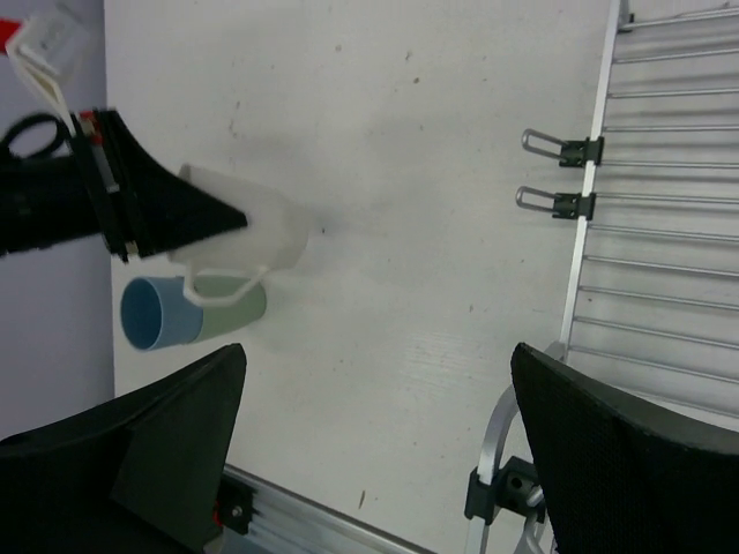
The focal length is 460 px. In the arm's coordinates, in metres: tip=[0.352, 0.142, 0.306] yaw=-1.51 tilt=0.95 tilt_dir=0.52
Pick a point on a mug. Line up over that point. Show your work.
Mug: at (273, 239)
Going straight down, the gripper lands at: (554, 285)
Gap right in the picture ≈ -0.206 m
Gap up in the picture ≈ 0.041 m
Picture right, in the arm's axes = (cos(yaw), sin(yaw)) = (cos(-1.51), sin(-1.51)) = (0.061, -0.998)
Picture up, in the arm's axes = (-sin(yaw), cos(yaw)) = (0.998, 0.061)
Move = gap right × picture right + gap up × picture up = -0.206 × (0.061, -0.998) + 0.041 × (0.998, 0.061) = (0.028, 0.208) m
Goal = tip + move = (0.352, 0.142) + (0.028, 0.208) = (0.380, 0.350) m
Distance to move = √(0.028² + 0.208²) = 0.210 m
Lined up before moving (within 0.02 m)? 0.210 ≥ 0.02, so no
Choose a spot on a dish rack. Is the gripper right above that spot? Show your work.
Dish rack: at (650, 328)
Going straight down, the gripper lands at: (554, 285)
Gap right in the picture ≈ 0.074 m
Gap up in the picture ≈ -0.033 m
Picture right, in the arm's axes = (cos(yaw), sin(yaw)) = (cos(-1.51), sin(-1.51)) = (0.061, -0.998)
Picture up, in the arm's axes = (-sin(yaw), cos(yaw)) = (0.998, 0.061)
Move = gap right × picture right + gap up × picture up = 0.074 × (0.061, -0.998) + (-0.033) × (0.998, 0.061) = (-0.028, -0.076) m
Goal = tip + move = (0.352, 0.142) + (-0.028, -0.076) = (0.324, 0.066) m
Distance to move = √((-0.028)² + (-0.076)²) = 0.081 m
Lined up (within 0.02 m)? 0.081 ≥ 0.02, so no
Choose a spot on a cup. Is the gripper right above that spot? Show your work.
Cup: at (159, 317)
Going straight down, the gripper lands at: (554, 285)
Gap right in the picture ≈ -0.386 m
Gap up in the picture ≈ -0.042 m
Picture right, in the arm's axes = (cos(yaw), sin(yaw)) = (cos(-1.51), sin(-1.51)) = (0.061, -0.998)
Picture up, in the arm's axes = (-sin(yaw), cos(yaw)) = (0.998, 0.061)
Move = gap right × picture right + gap up × picture up = -0.386 × (0.061, -0.998) + (-0.042) × (0.998, 0.061) = (-0.065, 0.383) m
Goal = tip + move = (0.352, 0.142) + (-0.065, 0.383) = (0.287, 0.525) m
Distance to move = √((-0.065)² + 0.383²) = 0.388 m
Lined up (within 0.02 m)? 0.388 ≥ 0.02, so no
